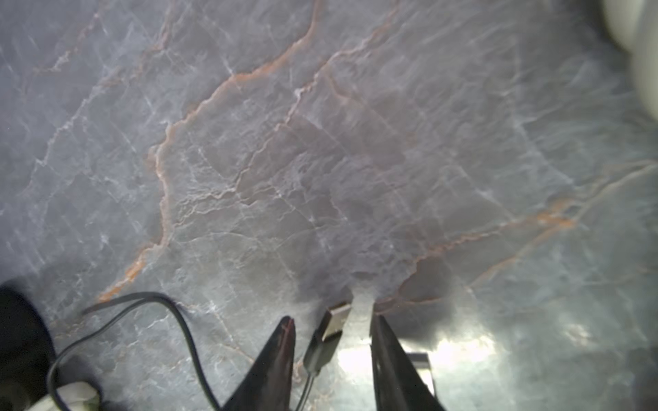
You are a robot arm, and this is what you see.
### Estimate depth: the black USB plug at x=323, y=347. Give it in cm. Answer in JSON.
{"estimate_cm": 10.1}

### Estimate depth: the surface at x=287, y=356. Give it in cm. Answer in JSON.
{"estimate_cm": 8.4}

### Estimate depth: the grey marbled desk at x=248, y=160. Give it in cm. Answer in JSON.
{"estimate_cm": 10.2}

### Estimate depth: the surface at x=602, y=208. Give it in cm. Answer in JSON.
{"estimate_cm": 7.2}

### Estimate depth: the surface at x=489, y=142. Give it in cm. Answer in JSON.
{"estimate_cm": 7.7}

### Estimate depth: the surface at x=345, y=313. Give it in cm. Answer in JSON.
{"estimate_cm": 10.1}

